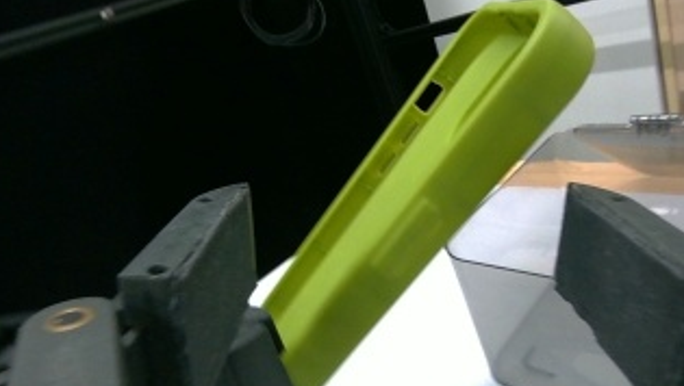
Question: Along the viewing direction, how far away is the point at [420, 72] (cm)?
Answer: approx. 148.7 cm

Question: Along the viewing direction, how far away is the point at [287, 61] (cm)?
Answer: approx. 149.7 cm

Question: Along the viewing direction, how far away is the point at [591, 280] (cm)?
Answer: approx. 8.8 cm

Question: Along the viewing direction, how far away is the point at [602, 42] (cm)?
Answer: approx. 128.0 cm

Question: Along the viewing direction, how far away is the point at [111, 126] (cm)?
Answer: approx. 119.8 cm

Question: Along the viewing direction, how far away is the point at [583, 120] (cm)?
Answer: approx. 144.8 cm

